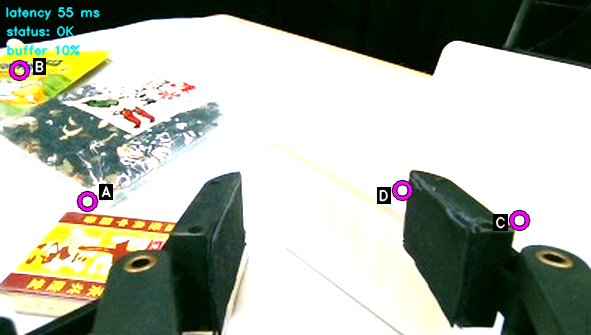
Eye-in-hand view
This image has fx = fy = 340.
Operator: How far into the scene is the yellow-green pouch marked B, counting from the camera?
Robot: It's about 16.9 in away.
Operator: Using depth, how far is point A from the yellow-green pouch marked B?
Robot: Roughly 11.4 in.
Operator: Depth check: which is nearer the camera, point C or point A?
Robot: point C
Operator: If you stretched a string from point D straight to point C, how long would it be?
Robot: Estimated: 2.8 in.
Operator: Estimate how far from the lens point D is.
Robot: Roughly 9.3 in.
